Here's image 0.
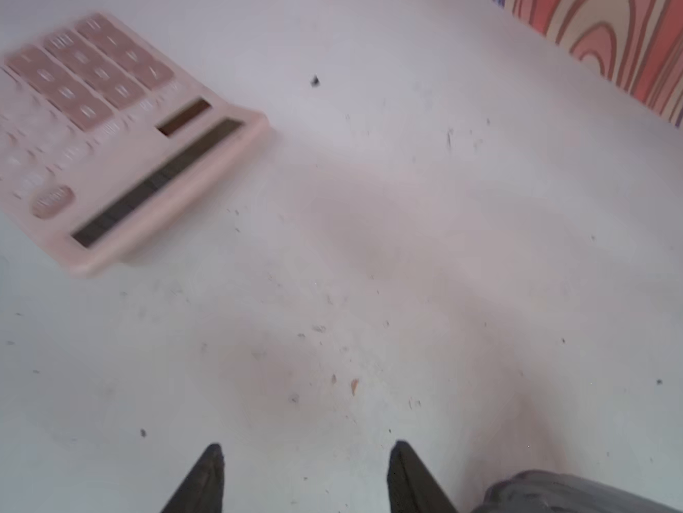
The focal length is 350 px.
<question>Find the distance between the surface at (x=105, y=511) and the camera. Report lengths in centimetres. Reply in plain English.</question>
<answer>It's 13.2 cm away.</answer>
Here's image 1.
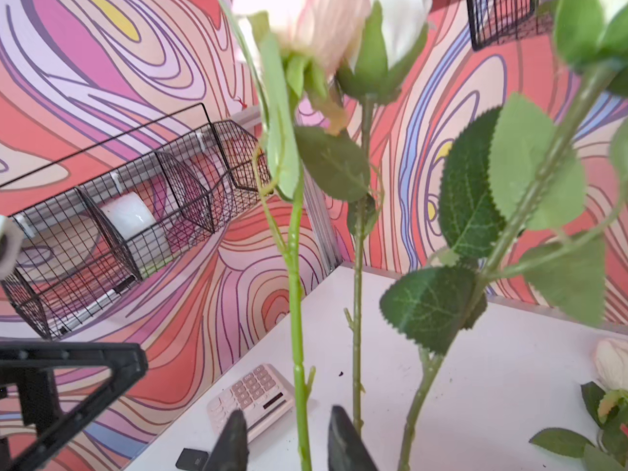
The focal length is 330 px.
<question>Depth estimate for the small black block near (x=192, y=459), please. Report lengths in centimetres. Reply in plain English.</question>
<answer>45.9 cm or so.</answer>
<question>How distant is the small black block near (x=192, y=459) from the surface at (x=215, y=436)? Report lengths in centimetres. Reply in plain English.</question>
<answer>About 4.2 cm apart.</answer>
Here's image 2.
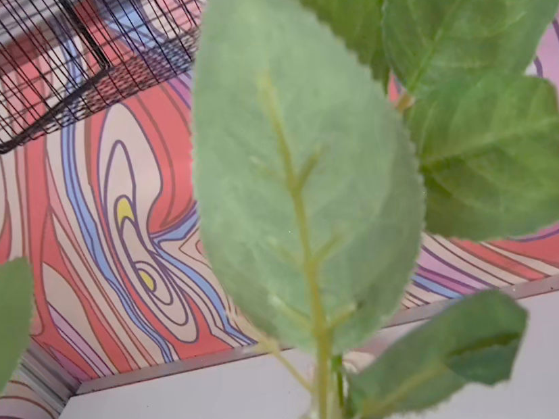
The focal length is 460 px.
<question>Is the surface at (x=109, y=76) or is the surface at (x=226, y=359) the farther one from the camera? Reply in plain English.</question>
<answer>It's the surface at (x=226, y=359).</answer>
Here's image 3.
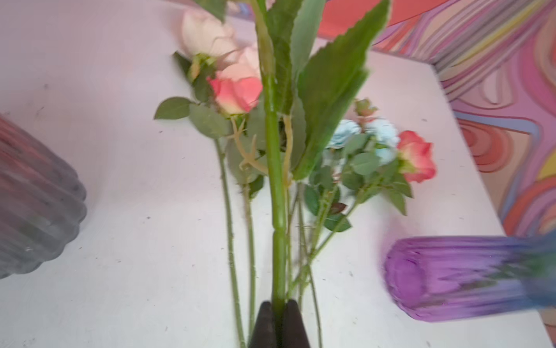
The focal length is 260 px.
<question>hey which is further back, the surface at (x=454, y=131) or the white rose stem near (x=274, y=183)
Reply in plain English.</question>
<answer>The surface at (x=454, y=131) is the more distant one.</answer>
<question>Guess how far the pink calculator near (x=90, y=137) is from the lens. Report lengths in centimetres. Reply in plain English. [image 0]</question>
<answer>Roughly 16.5 cm.</answer>
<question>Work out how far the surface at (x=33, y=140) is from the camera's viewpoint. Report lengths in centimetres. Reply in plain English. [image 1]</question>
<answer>Around 42.1 cm.</answer>
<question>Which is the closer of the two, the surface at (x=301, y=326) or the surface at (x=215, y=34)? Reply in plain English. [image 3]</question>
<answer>The surface at (x=301, y=326) is in front.</answer>
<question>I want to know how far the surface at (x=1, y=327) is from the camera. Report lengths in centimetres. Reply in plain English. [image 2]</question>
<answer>It's 14.5 cm away.</answer>
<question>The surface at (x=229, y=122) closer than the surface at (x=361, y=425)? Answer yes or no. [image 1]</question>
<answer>no</answer>
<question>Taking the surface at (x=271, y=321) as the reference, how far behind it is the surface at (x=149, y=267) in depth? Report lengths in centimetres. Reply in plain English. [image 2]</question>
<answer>I'd say 55.1 cm.</answer>
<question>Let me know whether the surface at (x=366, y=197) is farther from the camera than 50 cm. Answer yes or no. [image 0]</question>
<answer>no</answer>
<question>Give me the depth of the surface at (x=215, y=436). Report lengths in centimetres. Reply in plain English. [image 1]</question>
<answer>The depth is 48.8 cm.</answer>
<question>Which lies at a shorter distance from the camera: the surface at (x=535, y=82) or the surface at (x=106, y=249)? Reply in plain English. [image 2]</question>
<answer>Closer: the surface at (x=535, y=82)</answer>
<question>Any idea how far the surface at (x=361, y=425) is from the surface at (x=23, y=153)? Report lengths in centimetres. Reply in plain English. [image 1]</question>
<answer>approx 56.3 cm</answer>
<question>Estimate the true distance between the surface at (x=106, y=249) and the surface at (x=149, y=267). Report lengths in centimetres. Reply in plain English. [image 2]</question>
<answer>Looks like 6.0 cm.</answer>
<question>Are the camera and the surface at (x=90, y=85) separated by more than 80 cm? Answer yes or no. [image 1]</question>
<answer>no</answer>
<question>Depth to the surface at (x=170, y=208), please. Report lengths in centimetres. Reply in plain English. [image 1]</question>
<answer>54.4 cm, roughly.</answer>
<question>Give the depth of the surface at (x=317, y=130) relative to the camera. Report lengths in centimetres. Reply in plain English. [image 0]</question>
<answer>Depth: 24.9 cm.</answer>
